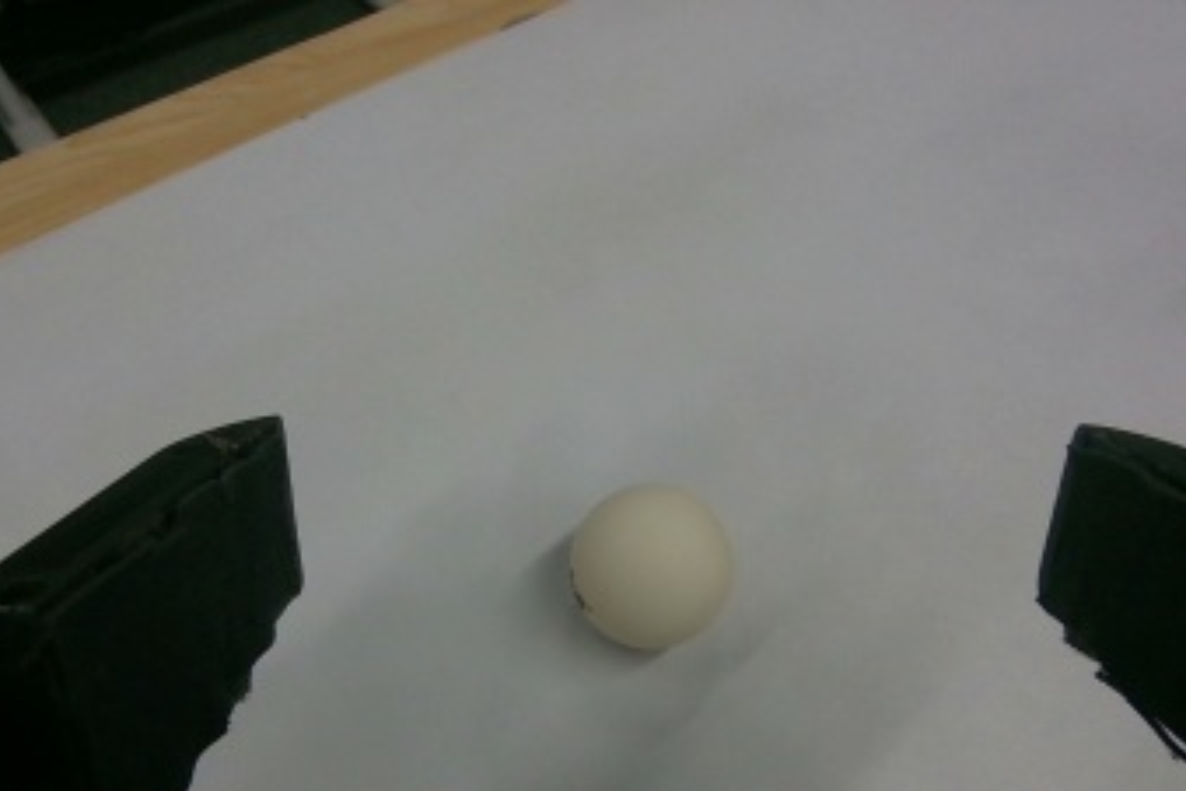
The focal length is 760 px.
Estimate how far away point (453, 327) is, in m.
0.263
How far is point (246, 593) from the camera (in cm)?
7.8
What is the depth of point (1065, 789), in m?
0.177
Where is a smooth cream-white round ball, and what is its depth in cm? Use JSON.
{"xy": [652, 554], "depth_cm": 17.4}
